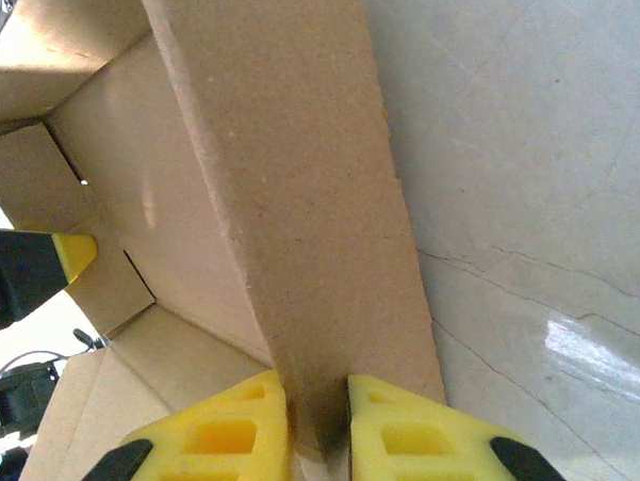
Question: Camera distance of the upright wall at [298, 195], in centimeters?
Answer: Approximately 7.9 centimeters.

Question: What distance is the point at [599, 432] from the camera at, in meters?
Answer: Approximately 0.098 meters.

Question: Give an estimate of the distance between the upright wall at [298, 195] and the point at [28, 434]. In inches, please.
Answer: Approximately 22.4 inches.

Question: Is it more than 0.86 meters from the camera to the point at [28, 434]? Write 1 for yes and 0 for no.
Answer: 0

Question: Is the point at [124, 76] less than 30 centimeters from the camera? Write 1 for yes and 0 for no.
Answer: 1

